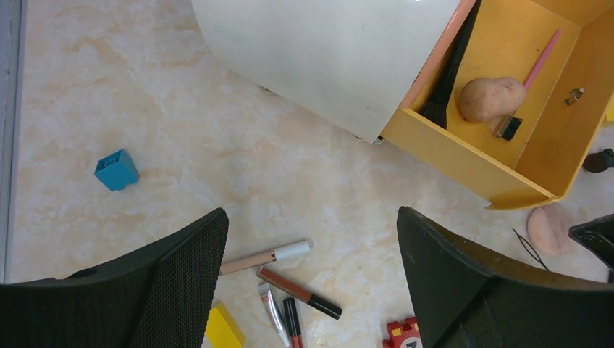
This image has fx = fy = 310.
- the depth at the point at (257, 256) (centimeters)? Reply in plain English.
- Its depth is about 35.0 cm.
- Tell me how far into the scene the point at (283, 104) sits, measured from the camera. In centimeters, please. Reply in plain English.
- 39.1 cm, roughly.
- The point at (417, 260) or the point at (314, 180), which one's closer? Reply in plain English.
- Closer: the point at (417, 260)
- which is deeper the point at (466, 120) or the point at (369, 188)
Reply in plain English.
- The point at (369, 188) sits farther back.
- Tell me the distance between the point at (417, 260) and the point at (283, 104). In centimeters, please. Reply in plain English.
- Estimated: 30.6 cm.
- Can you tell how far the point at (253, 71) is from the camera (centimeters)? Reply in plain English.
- That's 26.1 cm.
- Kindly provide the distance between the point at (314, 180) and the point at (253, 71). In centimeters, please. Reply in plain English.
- Roughly 15.7 cm in a straight line.
